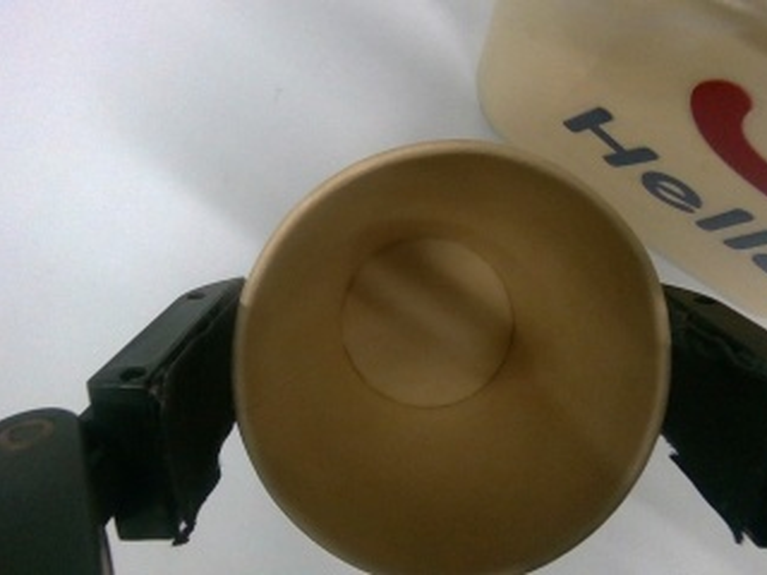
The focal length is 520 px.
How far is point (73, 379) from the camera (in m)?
0.173
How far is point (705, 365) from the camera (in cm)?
7.8
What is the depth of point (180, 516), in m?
0.071
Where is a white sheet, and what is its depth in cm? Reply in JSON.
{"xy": [97, 154], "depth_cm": 17.2}
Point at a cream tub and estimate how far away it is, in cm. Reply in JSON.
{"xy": [708, 144], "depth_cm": 9.5}
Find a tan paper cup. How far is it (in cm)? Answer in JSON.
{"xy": [451, 360], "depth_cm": 16.2}
